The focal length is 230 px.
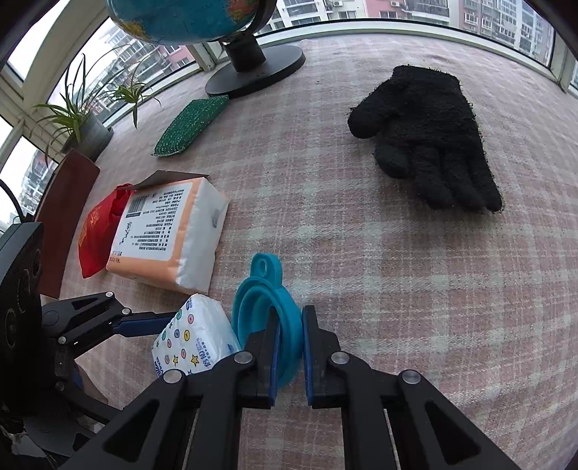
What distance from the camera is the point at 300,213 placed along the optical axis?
6.94 inches

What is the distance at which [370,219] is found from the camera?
0.157m

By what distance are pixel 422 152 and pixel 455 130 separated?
4.6 cm

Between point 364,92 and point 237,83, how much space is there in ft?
0.610

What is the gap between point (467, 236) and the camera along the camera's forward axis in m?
0.129

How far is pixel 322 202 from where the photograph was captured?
0.175 metres

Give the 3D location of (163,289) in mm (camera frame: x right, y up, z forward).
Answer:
(-118, -49, 189)

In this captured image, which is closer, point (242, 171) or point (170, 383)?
point (170, 383)

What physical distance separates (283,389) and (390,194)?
157 millimetres

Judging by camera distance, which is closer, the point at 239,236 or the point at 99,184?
the point at 239,236

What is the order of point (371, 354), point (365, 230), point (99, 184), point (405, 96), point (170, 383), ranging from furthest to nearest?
point (99, 184)
point (405, 96)
point (365, 230)
point (371, 354)
point (170, 383)

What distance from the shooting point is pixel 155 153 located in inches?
11.17

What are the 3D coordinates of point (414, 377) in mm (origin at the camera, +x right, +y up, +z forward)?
(43, -48, 59)

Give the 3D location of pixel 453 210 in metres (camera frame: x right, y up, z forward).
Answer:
(0.122, 0.021, 0.140)

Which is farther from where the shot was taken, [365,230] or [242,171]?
[242,171]

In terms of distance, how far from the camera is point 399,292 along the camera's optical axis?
13.1 centimetres

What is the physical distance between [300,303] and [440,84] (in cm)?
25.5

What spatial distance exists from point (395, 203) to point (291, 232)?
0.265 ft

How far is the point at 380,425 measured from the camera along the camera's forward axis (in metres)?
0.042

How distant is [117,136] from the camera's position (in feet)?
1.487

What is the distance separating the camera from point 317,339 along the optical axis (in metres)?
0.090

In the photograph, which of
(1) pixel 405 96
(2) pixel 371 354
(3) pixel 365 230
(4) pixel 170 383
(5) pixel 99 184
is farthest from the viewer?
(5) pixel 99 184

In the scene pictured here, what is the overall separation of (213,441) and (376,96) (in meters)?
0.261
